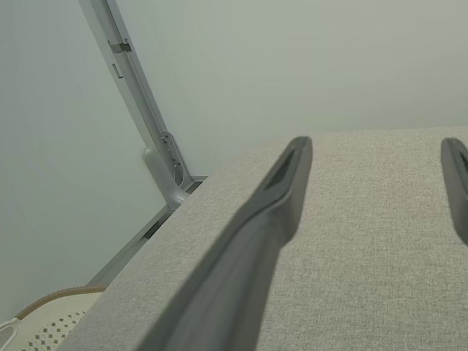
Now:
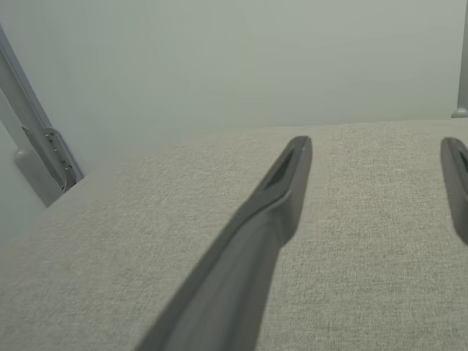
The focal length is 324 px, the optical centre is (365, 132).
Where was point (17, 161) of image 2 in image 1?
[145, 157]
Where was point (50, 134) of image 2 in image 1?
[165, 137]
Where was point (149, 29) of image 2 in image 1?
[250, 49]
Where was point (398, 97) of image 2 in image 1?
[461, 104]
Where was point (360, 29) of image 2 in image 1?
[428, 44]
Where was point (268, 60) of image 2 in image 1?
[346, 73]
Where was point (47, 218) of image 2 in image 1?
[204, 194]
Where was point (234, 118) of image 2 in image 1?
[315, 124]
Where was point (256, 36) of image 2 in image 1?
[337, 53]
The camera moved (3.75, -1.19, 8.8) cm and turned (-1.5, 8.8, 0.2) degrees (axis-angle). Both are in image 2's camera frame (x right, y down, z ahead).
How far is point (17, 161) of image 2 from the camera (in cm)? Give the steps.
Same point in image 1: (145, 157)
Lens distortion: too large to triangulate
Estimated depth ≈ 62.7 cm
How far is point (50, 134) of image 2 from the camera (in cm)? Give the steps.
Same point in image 1: (165, 137)
Lens distortion: too large to triangulate
Estimated depth ≈ 72.0 cm
